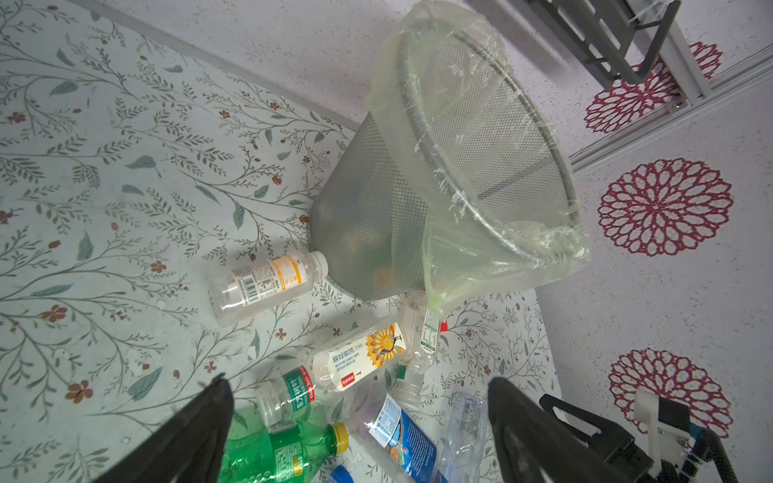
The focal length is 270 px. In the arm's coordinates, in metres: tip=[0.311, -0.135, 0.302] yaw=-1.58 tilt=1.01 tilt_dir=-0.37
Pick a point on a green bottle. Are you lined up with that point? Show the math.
Green bottle: at (286, 451)
Going straight down, the gripper lands at: (238, 384)
Error right in the image ≈ 0.047 m
Error up in the image ≈ -0.057 m
Image right, in the arm's axes = (cos(yaw), sin(yaw)) = (cos(-1.58), sin(-1.58)) = (-0.009, -1.000)
Image up, in the arm's axes = (-sin(yaw), cos(yaw)) = (1.000, -0.009)
Move = error right × image right + error up × image up = 0.047 × (-0.009, -1.000) + (-0.057) × (1.000, -0.009) = (-0.057, -0.046) m
Target = tip + move = (0.311, -0.135) + (-0.057, -0.046) = (0.254, -0.181) m
Distance to move = √((-0.057)² + (-0.046)²) = 0.073 m
Lined up (within 0.02 m)? 0.073 ≥ 0.02, so no
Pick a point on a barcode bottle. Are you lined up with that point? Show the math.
Barcode bottle: at (251, 289)
Going straight down, the gripper lands at: (238, 384)
Error right in the image ≈ -0.012 m (measured in the arm's xy plane; from this camera angle, the point appears right of the landing spot)
Error up in the image ≈ 0.094 m
Image right, in the arm's axes = (cos(yaw), sin(yaw)) = (cos(-1.58), sin(-1.58)) = (-0.009, -1.000)
Image up, in the arm's axes = (-sin(yaw), cos(yaw)) = (1.000, -0.009)
Move = error right × image right + error up × image up = -0.012 × (-0.009, -1.000) + 0.094 × (1.000, -0.009) = (0.094, 0.011) m
Target = tip + move = (0.311, -0.135) + (0.094, 0.011) = (0.405, -0.124) m
Distance to move = √(0.094² + 0.011²) = 0.095 m
Lined up (within 0.02 m)? 0.095 ≥ 0.02, so no
